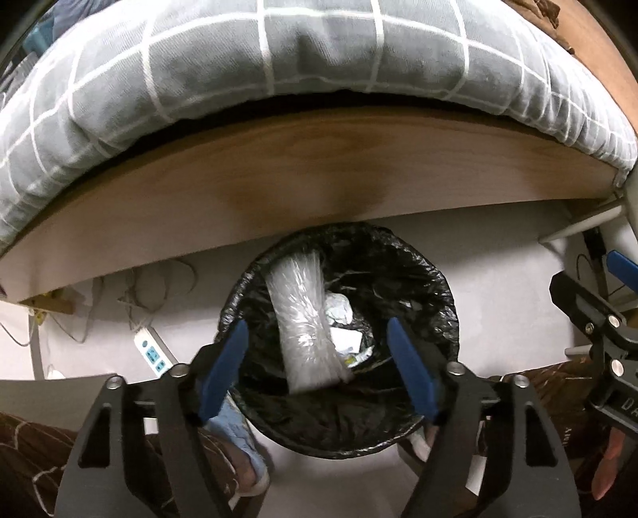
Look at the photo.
Input: what's the gap in depth from the spot at pixel x=343, y=123 to the spot at pixel x=359, y=233
Write numbers in words.
Output: Fifteen centimetres
Input: Estimate how far the spot at pixel x=278, y=404 lies from the spot at pixel x=310, y=54 in the physical scene. Write numbers in words.
Output: Thirty-four centimetres
Input: how much deeper in the frame is the spot at pixel x=270, y=304 than the spot at pixel x=370, y=139
Write numbers in words.
Output: Seventeen centimetres
Input: Could you estimate how far the spot at pixel x=416, y=170 is from the camera? Write numbers in words.
Output: Twenty centimetres
Input: I'd like to know the distance between the spot at pixel x=270, y=304 and the spot at pixel x=416, y=170. Write numbers in words.
Output: Twenty-four centimetres
Input: camera to the spot at pixel x=278, y=404 distance pls
Write numbers in words.
Output: Twenty-eight centimetres
Input: Depth of the spot at pixel x=310, y=54 from the viewer? Write numbers in words.
Output: Seven centimetres
